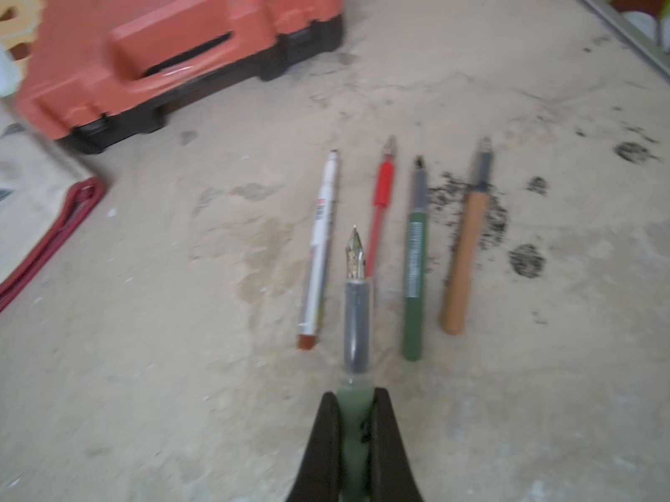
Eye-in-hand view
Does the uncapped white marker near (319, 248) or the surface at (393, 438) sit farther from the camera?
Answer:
the uncapped white marker near (319, 248)
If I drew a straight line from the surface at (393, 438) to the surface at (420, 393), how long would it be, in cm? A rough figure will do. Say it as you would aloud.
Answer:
eight centimetres
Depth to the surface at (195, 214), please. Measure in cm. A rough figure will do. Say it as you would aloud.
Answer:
twenty-two centimetres
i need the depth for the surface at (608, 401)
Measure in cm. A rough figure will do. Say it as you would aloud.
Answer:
thirteen centimetres
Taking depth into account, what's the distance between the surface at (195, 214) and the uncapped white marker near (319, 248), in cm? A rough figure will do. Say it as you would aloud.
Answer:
eleven centimetres
